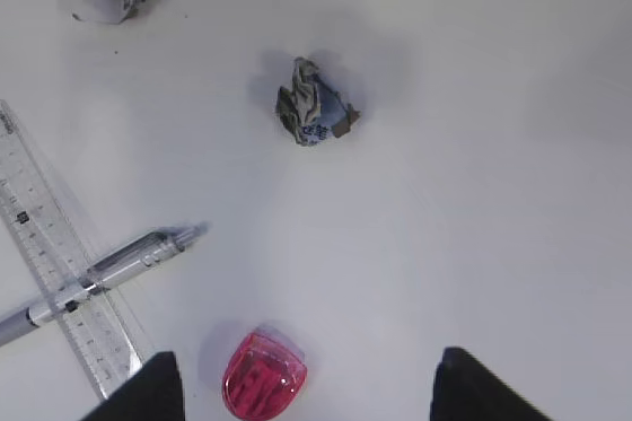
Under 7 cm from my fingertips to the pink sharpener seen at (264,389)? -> Nope
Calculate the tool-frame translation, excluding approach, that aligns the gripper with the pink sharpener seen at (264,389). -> 1.8 cm left / 10.7 cm down
